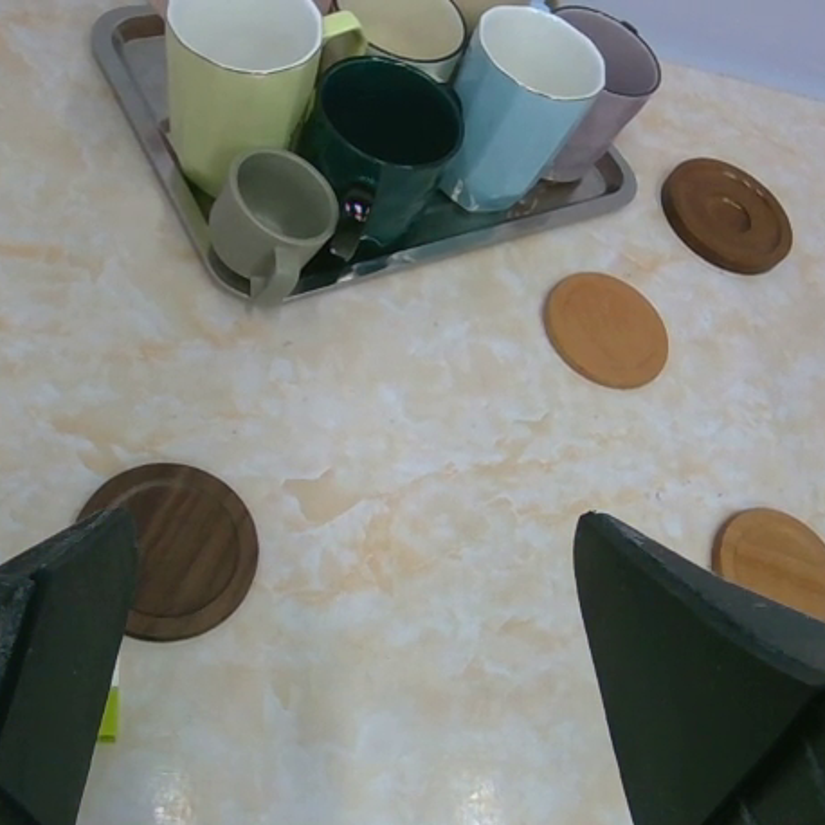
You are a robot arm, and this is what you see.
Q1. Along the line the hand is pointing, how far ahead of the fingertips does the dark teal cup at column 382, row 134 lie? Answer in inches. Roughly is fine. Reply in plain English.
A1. In the pointing direction, the distance still to close between the jaws and the dark teal cup at column 382, row 134 is 15in.

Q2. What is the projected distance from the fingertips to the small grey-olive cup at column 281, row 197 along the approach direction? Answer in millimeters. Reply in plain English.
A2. Along the gripper's pointing direction, the small grey-olive cup at column 281, row 197 lies ahead of the fingertips by 316mm.

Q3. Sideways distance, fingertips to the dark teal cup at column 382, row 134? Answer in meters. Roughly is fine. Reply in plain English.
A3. The left-right offset of the dark teal cup at column 382, row 134 with respect to the end effector is 0.02m to the right.

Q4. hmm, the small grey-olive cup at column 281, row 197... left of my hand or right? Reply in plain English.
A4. To center on the small grey-olive cup at column 281, row 197, the arm must translate left.

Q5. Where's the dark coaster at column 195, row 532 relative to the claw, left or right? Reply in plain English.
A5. The dark coaster at column 195, row 532 lies to the gripper's left.

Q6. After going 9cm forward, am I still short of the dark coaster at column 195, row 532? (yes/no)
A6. Yes

